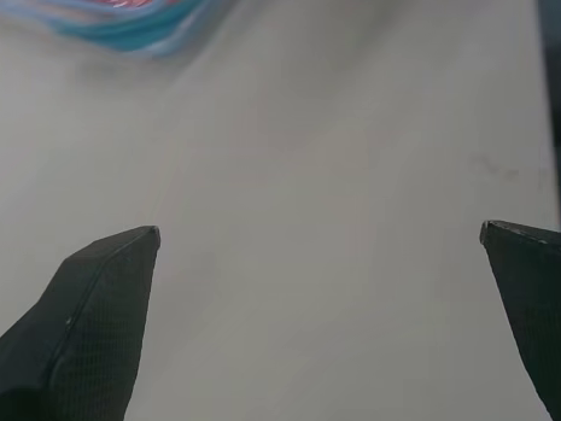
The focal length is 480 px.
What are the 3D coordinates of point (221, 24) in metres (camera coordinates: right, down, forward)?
(-0.039, -0.122, 0.309)

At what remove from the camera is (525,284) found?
0.09m

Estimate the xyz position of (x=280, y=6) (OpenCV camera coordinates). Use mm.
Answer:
(0, -134, 312)

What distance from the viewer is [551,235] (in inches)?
3.38

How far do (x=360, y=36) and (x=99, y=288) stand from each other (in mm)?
272

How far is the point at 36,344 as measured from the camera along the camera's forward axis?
0.197 feet

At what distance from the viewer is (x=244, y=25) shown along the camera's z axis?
30.8 cm

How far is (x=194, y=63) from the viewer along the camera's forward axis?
0.992 ft

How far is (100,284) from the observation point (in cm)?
7.1

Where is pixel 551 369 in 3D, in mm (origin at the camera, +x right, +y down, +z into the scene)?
(45, 26, 79)

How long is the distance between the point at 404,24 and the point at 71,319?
29.3cm

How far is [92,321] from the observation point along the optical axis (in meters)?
0.07

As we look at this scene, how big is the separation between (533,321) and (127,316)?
7.0 centimetres

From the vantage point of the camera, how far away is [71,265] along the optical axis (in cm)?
7.5

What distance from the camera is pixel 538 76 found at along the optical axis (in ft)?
0.93
